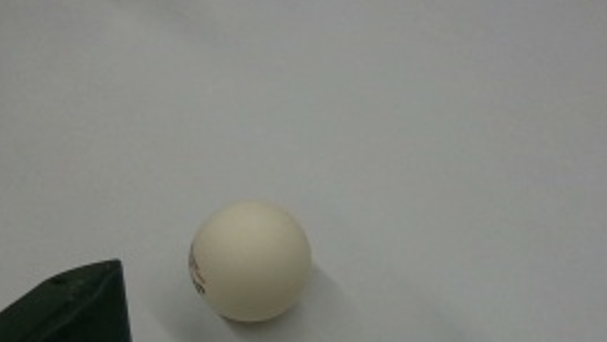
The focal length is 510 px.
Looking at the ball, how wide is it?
37 mm
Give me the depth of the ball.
152 mm
